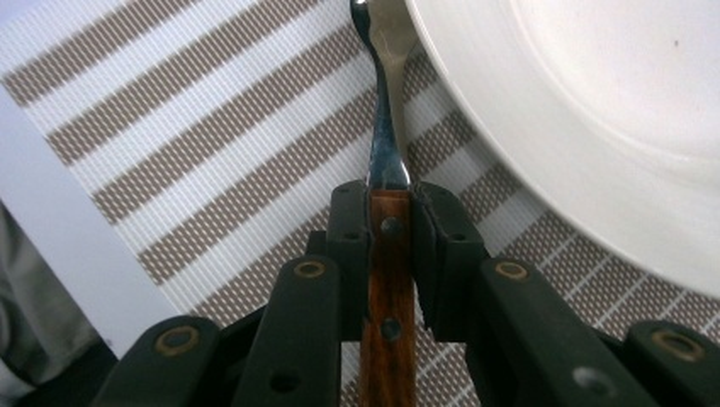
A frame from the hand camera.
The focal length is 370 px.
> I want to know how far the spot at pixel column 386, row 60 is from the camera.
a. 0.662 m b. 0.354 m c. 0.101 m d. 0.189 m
c
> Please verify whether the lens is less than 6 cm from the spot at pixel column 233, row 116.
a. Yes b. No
b
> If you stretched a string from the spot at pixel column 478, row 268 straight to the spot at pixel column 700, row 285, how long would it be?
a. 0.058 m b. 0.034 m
a
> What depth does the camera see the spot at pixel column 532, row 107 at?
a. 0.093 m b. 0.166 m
a
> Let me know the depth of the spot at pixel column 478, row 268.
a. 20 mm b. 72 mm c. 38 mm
b
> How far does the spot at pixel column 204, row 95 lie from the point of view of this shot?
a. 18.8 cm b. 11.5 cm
b
